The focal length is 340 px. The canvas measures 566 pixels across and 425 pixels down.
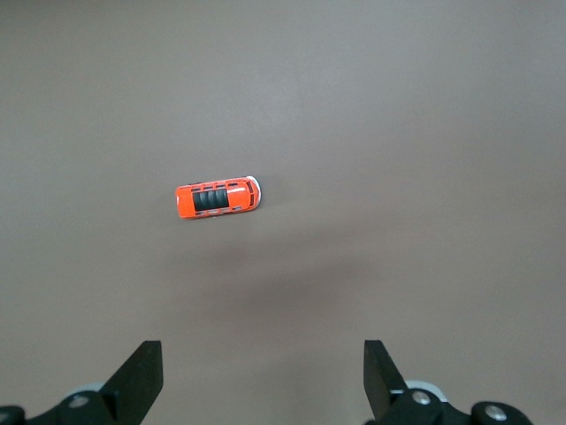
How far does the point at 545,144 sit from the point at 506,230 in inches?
5.74

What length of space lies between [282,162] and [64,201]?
356mm

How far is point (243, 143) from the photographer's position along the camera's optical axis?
1.754 feet

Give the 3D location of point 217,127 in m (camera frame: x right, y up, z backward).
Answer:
(-0.106, 0.138, -0.530)

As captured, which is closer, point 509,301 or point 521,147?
point 521,147

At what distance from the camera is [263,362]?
0.593m

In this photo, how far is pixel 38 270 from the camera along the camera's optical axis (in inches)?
22.25

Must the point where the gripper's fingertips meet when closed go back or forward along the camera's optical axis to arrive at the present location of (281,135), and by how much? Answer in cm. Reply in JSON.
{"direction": "forward", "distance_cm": 36.8}

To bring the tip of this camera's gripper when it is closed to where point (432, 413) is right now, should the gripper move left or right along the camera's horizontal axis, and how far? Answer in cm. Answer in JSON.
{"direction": "right", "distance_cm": 5.2}

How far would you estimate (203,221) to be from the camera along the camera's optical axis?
557mm

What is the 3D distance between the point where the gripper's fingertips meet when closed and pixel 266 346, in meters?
0.455

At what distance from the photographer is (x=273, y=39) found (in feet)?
1.665

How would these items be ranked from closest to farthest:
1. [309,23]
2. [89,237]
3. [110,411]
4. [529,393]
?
[110,411] → [309,23] → [89,237] → [529,393]

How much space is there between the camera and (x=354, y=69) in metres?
0.515

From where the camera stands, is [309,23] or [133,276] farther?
[133,276]

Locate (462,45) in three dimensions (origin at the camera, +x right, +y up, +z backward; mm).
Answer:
(265, 256, -510)

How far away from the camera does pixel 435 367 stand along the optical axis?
1.951 feet

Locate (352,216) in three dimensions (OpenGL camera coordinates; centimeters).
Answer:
(10.7, 0.0, -55.3)

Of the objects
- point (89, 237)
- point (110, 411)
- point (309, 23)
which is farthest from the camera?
point (89, 237)

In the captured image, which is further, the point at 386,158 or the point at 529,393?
the point at 529,393

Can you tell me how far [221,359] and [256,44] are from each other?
51.6 centimetres

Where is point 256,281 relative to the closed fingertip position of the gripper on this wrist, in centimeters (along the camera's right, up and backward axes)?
(-3.8, -4.6, -40.8)

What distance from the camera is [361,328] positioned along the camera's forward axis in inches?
22.98

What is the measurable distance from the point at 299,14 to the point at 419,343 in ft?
1.854

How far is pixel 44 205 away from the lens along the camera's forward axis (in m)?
0.547

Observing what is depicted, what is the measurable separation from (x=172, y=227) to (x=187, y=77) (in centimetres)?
23.5

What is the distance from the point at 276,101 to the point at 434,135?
252 mm
